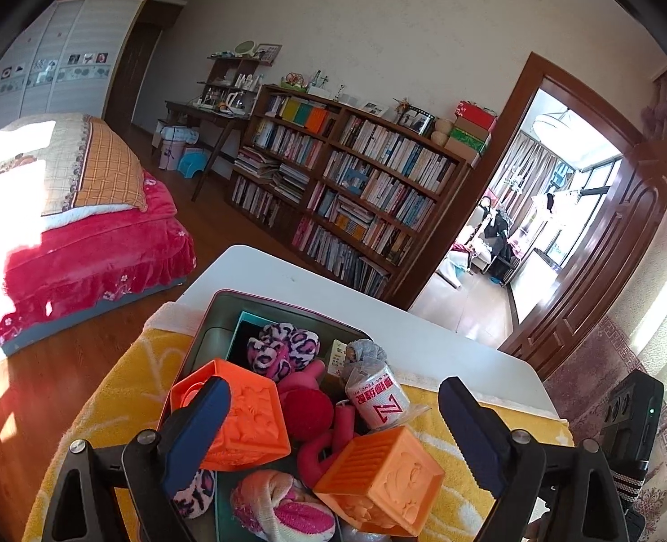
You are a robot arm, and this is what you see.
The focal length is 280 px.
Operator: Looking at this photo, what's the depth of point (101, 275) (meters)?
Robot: 0.79 m
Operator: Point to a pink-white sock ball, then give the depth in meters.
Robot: (285, 511), 0.11 m
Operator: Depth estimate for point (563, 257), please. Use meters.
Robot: 3.07 m
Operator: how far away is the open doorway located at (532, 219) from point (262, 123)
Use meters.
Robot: 4.06 m
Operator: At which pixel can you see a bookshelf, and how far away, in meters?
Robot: (352, 179), 1.71 m
